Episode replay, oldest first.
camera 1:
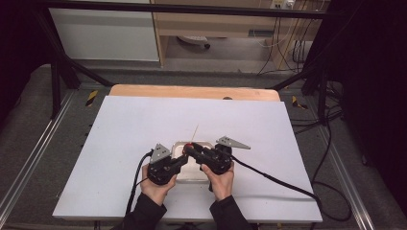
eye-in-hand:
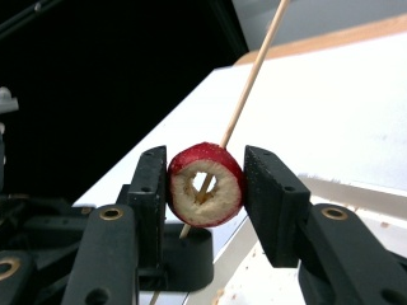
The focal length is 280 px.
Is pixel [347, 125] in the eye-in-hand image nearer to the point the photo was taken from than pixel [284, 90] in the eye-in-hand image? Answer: yes
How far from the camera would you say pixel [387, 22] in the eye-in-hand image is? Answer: It's about 40.9 centimetres away.
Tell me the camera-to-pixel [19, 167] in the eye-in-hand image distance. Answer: Roughly 102.7 centimetres from the viewpoint.
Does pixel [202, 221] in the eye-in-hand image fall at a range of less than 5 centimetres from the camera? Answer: no
